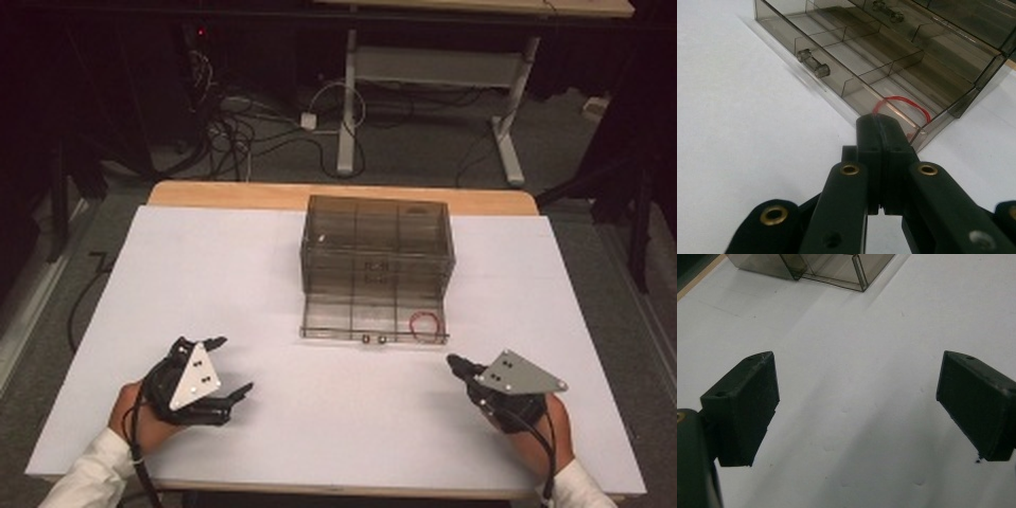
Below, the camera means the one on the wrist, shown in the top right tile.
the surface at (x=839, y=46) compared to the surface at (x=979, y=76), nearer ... the surface at (x=979, y=76)
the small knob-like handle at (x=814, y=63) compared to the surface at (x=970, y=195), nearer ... the surface at (x=970, y=195)
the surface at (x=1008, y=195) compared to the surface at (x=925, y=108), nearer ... the surface at (x=1008, y=195)
